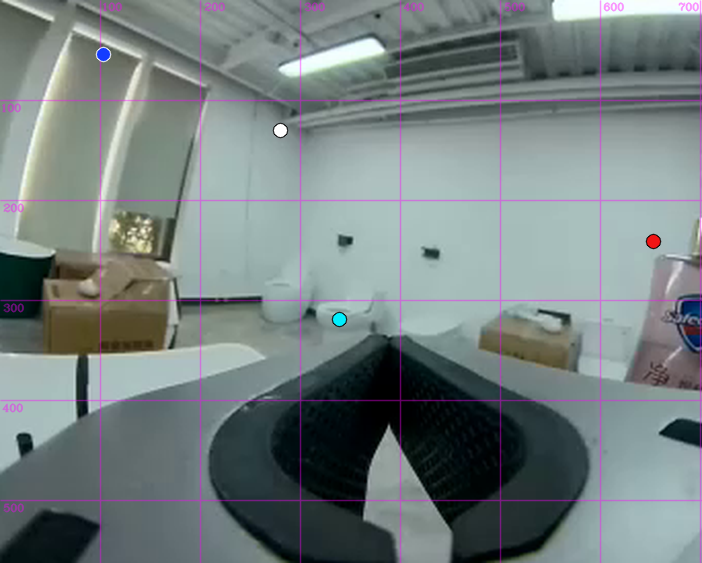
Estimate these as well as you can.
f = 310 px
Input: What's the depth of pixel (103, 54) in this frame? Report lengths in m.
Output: 2.05 m
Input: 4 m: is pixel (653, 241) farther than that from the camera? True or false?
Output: false
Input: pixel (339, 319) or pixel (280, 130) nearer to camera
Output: pixel (339, 319)
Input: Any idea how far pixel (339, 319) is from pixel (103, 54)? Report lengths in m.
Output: 3.42 m
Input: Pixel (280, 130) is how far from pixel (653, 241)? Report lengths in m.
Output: 4.27 m
